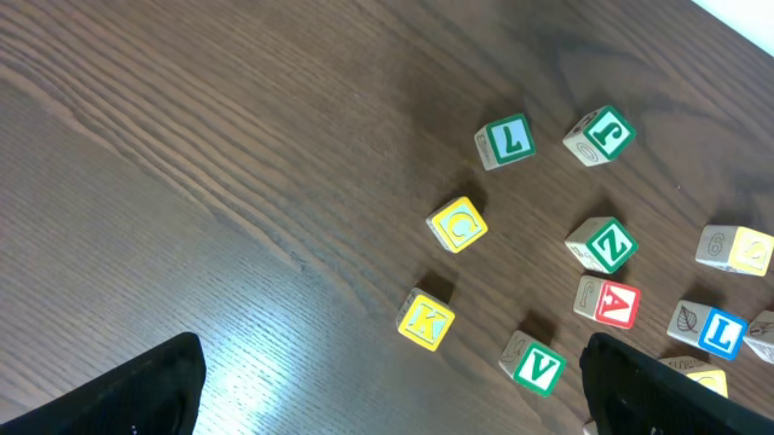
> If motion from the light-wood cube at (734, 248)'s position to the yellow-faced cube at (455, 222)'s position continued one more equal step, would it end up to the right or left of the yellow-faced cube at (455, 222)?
Left.
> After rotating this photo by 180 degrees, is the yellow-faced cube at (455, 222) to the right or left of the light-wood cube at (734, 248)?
Right.
